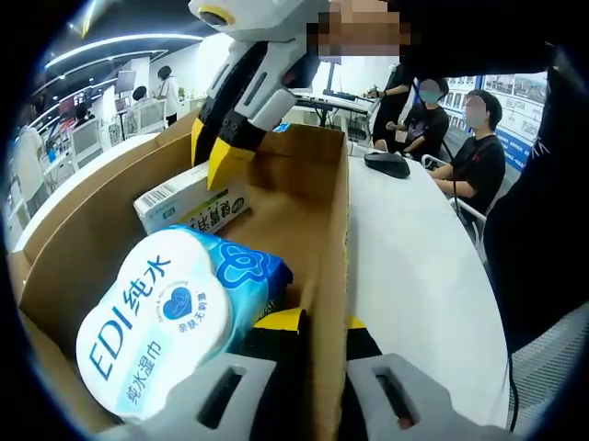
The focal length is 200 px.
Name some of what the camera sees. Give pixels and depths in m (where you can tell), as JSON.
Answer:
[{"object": "dark sleeve", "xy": [543, 201]}, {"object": "white table", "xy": [414, 266], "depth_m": 0.174}]

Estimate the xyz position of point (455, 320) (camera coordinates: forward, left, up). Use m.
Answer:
(0.124, -0.140, -0.090)

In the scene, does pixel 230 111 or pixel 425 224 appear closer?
pixel 230 111

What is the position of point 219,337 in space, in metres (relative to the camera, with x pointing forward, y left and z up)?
(0.058, 0.032, -0.043)

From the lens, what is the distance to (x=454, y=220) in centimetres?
25.5

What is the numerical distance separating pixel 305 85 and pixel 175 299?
6.03 inches

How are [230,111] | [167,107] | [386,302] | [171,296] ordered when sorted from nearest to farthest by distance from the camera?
[171,296]
[230,111]
[386,302]
[167,107]

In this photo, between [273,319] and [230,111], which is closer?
[273,319]

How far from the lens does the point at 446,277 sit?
0.539 feet

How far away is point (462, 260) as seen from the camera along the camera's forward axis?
18.4 centimetres

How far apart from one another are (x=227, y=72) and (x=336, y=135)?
0.418 feet

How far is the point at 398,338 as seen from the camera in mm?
116

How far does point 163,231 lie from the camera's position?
0.09 metres

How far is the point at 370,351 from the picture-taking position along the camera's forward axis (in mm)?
66

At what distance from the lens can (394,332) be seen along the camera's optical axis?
0.12 meters

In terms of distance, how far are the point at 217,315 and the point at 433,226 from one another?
0.27m

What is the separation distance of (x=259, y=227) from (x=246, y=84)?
0.13 metres

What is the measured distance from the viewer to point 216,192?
0.507 ft
